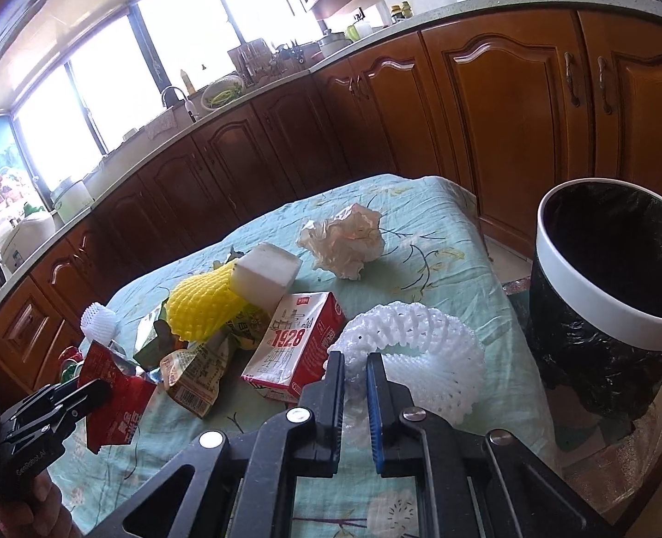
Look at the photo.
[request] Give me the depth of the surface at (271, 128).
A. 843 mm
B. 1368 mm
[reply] B.
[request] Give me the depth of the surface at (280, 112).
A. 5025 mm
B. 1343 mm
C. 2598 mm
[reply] B.
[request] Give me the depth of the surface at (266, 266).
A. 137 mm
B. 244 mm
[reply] B.
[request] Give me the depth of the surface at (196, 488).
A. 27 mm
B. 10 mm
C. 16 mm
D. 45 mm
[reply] D.
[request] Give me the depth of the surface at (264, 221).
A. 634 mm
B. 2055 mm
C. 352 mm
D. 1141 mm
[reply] A.
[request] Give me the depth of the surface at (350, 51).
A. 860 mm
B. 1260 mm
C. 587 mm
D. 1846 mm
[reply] A.
